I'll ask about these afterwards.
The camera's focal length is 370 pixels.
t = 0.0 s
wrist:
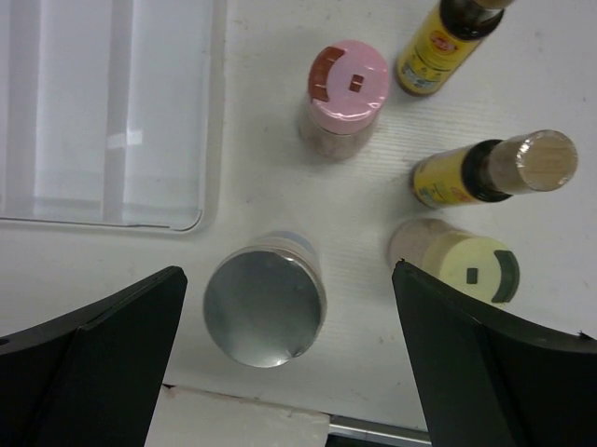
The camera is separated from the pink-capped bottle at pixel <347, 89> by 20.7 centimetres.
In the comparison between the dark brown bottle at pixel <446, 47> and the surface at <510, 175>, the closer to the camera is the surface at <510, 175>.
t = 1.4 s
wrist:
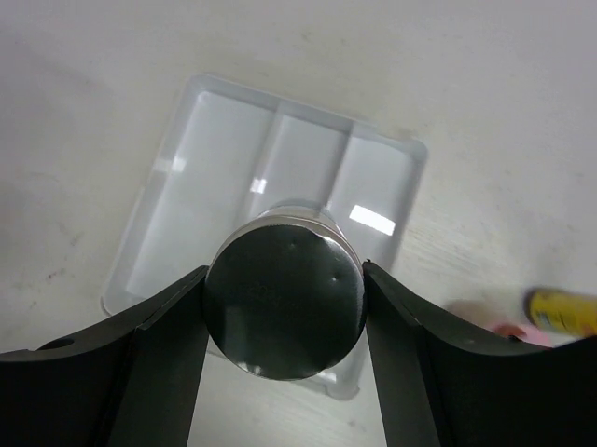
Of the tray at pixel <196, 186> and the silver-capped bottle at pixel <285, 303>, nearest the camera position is the silver-capped bottle.
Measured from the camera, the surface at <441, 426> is 6.9 centimetres away.
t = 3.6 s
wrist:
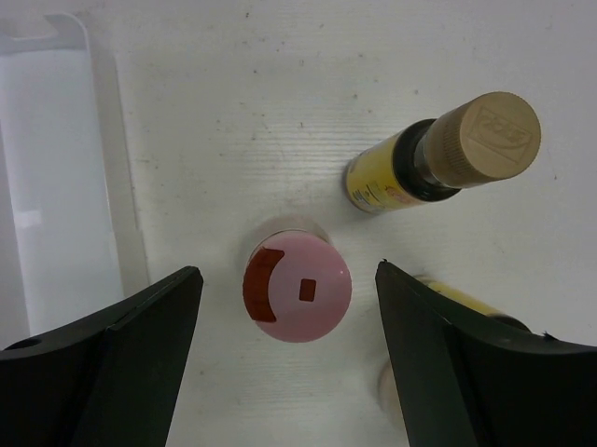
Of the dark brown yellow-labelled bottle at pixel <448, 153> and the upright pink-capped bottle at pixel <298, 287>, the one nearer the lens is the dark brown yellow-labelled bottle.
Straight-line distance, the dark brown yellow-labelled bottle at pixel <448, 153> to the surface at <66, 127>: 24.5 centimetres.
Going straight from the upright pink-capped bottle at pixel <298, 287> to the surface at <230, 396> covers 15.1 centimetres.
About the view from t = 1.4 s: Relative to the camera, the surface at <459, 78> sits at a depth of 40.8 centimetres.
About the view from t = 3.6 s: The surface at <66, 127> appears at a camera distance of 24.5 centimetres.
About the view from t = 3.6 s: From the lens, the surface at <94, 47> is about 24.6 centimetres away.
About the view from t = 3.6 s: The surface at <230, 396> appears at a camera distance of 26.1 centimetres.
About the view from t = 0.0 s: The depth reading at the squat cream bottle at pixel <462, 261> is 21.0 centimetres.
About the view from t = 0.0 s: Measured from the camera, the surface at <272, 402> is 32.9 centimetres away.
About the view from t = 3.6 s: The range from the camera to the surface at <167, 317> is 11.3 centimetres.
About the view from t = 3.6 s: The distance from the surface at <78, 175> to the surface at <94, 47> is 8.7 centimetres.
